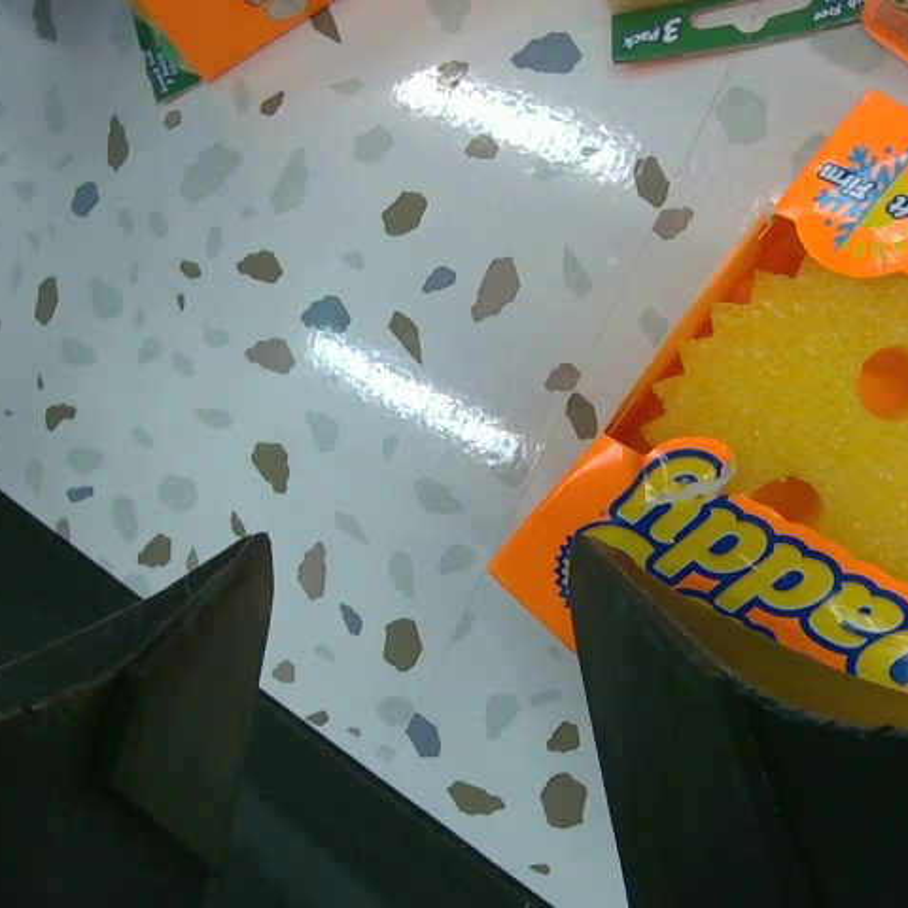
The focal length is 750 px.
Input: Turning the camera which way, left or right, would fail to move the thick sponge pack @ <867, 392> toward the centre of the frame?
1: right
2: left
Output: 2
Input: If the thick sponge pack @ <867, 392> were shoved to the right across the picture, would it head toward the edge or the middle?
1: the edge
2: the middle
Output: 1
